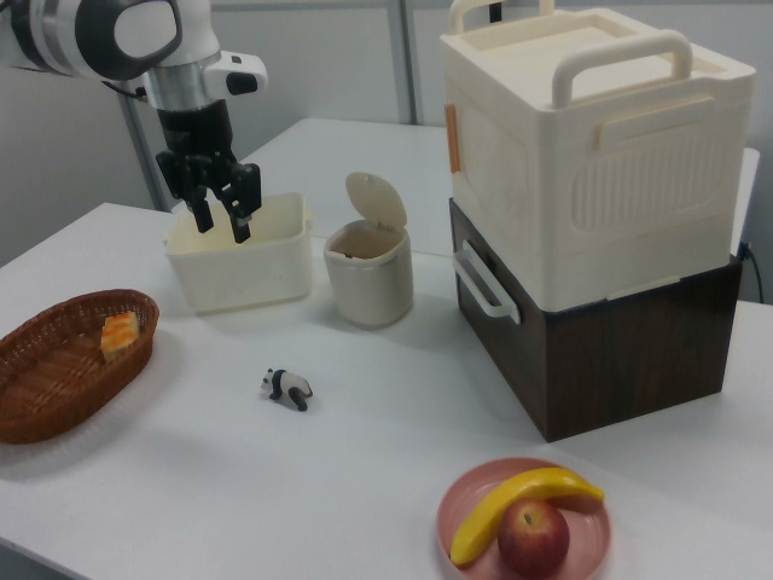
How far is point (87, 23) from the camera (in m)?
0.64
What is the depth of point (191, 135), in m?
0.79
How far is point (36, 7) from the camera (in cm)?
65.7
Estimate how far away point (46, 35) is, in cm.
65.8
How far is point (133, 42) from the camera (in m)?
0.66
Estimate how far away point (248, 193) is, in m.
0.83
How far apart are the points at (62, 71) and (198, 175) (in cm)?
19.6
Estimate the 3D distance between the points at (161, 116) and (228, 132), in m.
0.07
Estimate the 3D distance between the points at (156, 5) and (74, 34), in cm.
7.9
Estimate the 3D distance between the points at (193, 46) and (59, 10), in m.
0.14
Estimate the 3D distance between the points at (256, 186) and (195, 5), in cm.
20.3
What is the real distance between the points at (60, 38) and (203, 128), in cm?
17.6
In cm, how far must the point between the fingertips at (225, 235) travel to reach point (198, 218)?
3.8
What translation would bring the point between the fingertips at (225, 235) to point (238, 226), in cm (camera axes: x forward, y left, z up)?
-3.5, -2.4, 0.7
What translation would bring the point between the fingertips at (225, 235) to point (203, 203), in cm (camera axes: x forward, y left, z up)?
-0.3, 2.6, 3.9
